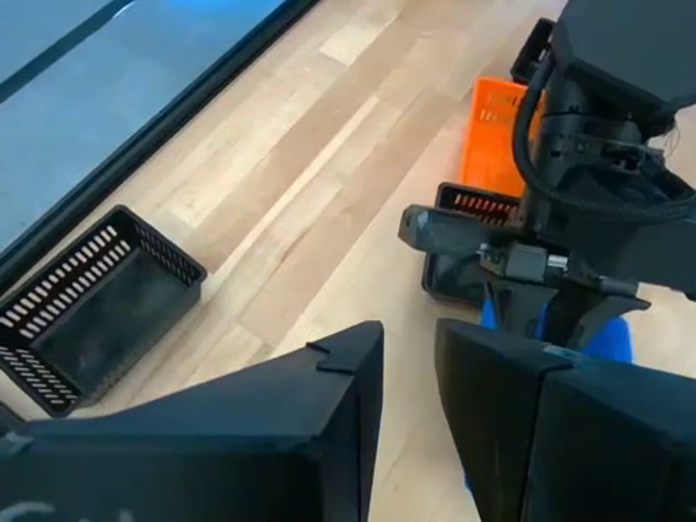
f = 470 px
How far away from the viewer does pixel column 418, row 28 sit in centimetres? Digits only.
62.4
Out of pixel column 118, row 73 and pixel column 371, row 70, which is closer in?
pixel column 371, row 70
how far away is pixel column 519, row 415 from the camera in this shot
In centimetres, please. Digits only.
6.3
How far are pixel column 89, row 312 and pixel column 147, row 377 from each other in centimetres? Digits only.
8.4
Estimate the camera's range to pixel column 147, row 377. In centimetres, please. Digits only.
42.5
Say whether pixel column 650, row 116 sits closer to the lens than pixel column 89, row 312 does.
Yes.
